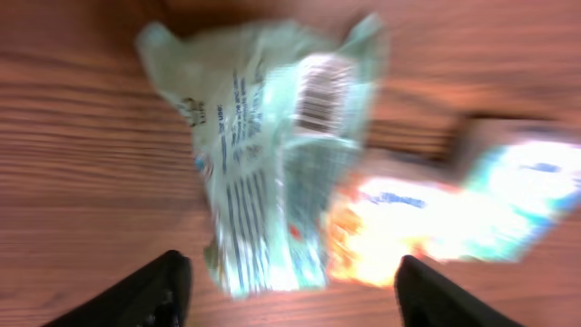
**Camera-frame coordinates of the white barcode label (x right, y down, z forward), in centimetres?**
(1.1, -2.9, 8.9)

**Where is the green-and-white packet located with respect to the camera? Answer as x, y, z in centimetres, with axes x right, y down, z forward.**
(-0.7, -2.4, 8.9)

